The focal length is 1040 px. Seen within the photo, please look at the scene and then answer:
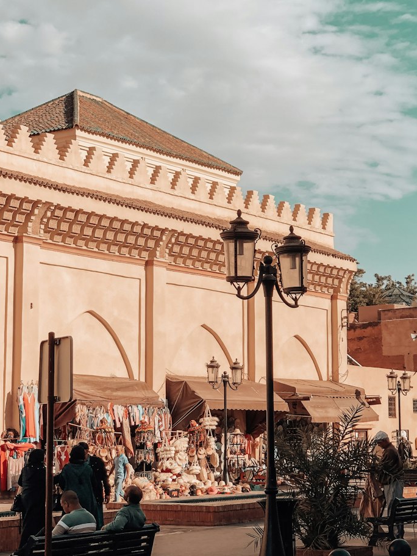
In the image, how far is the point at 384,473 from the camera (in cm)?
1488

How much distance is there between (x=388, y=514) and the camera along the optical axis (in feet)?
51.1

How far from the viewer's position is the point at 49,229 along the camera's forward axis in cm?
2781

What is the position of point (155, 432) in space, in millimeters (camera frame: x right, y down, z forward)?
(-1479, 4281, 28883)

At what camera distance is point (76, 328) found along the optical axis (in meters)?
28.8

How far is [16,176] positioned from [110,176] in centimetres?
406

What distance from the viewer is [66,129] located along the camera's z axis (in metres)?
32.1

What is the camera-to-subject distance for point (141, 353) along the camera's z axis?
30.5 meters

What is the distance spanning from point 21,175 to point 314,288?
46.0ft

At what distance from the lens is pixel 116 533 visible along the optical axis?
34.7ft

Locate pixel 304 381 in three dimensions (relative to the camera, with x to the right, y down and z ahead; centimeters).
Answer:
(337, 362, 3640)

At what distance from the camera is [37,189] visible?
88.4ft

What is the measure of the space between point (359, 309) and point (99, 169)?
30.8 m

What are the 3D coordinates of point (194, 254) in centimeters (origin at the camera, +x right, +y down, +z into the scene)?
(-42, -74, 3230)

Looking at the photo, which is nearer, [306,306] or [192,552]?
[192,552]

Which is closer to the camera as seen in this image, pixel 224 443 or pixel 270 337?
pixel 270 337

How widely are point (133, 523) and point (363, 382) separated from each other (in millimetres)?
31151

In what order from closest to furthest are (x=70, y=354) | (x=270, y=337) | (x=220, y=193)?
(x=70, y=354)
(x=270, y=337)
(x=220, y=193)

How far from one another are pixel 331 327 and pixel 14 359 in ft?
49.4

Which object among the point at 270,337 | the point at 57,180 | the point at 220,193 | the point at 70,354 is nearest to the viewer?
the point at 70,354

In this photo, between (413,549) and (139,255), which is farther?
(139,255)

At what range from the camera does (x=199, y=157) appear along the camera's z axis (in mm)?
37304

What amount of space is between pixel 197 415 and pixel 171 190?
6971mm
